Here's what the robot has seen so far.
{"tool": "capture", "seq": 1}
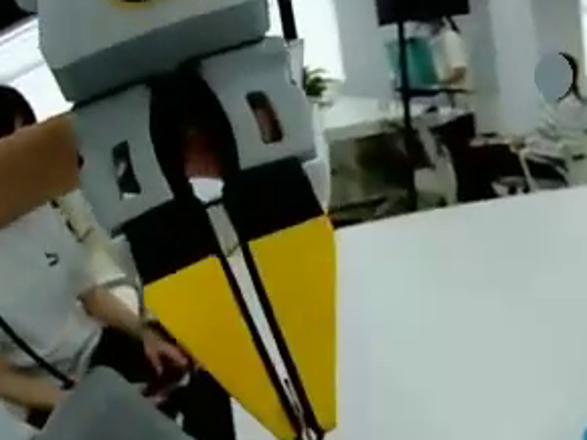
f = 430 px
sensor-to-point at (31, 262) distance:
78cm.
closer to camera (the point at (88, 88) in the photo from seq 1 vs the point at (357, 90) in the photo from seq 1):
The point at (88, 88) in the photo from seq 1.
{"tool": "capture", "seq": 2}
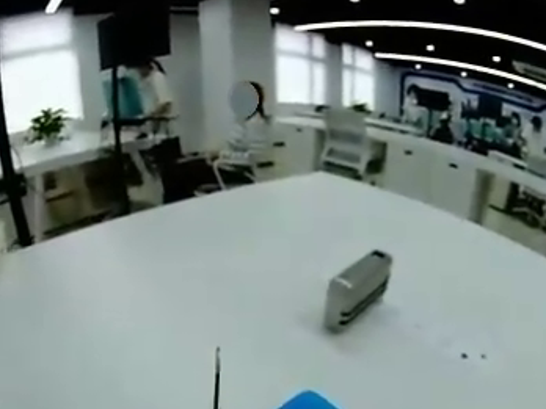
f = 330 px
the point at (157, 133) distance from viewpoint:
222cm.
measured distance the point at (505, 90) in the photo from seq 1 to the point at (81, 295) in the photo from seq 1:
429cm.
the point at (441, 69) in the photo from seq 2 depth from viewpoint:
559cm.
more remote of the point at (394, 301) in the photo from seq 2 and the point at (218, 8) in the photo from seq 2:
The point at (218, 8) in the photo from seq 2.
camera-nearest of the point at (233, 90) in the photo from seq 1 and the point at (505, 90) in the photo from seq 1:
The point at (233, 90) in the photo from seq 1.
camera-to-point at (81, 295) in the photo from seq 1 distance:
90cm.
